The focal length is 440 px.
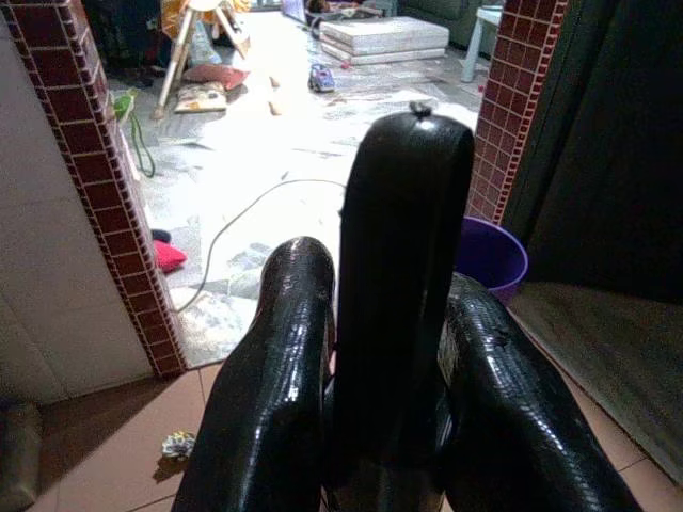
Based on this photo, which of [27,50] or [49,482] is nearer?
[27,50]

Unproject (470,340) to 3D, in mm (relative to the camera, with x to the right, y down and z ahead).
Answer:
(19, 13, 68)

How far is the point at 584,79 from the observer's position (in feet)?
3.171

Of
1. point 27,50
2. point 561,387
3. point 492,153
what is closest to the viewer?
point 561,387

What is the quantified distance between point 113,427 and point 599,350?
3.849 feet

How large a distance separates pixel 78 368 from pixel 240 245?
2.065 ft

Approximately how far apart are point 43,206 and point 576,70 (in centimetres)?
107.3

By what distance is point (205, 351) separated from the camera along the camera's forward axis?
1101 mm

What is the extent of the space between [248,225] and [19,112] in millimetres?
954

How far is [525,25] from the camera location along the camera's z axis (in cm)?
95.4

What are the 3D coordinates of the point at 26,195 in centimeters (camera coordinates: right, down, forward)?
(-49.4, -9.2, 67.4)

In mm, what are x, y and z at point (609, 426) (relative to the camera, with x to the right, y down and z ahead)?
(584, 378, 962)

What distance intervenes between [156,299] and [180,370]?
247 millimetres

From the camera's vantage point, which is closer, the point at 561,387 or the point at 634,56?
the point at 561,387

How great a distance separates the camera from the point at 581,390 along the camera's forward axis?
103.0cm

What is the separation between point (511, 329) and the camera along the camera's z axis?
70mm

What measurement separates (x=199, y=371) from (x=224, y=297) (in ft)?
0.863

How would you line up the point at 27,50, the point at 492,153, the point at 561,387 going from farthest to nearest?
1. the point at 492,153
2. the point at 27,50
3. the point at 561,387

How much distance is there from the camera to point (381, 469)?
2.66 inches

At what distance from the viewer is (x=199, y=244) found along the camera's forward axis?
57.04 inches

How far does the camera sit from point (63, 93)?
1.961ft

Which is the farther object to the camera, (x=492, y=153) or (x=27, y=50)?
(x=492, y=153)

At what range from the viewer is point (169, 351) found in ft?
3.224
